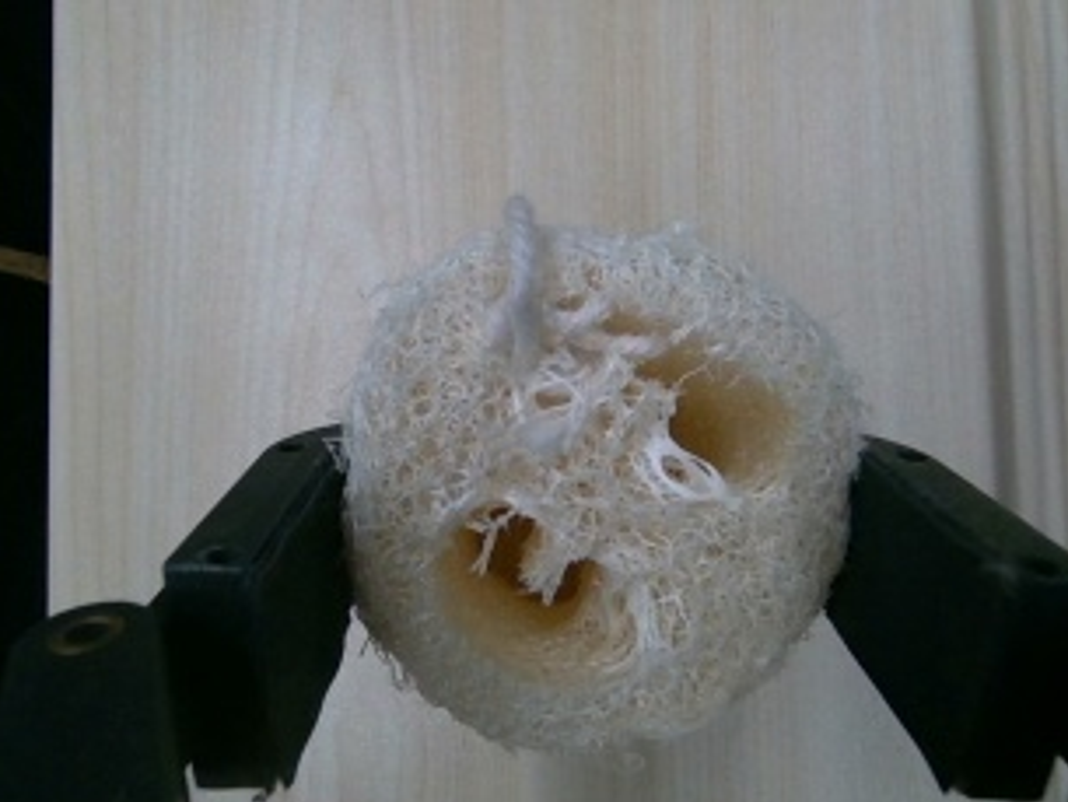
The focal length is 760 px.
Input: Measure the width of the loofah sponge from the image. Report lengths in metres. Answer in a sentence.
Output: The loofah sponge measures 0.052m across.
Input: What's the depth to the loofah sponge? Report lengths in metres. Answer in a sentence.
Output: The camera sees the loofah sponge at a depth of 0.071m.
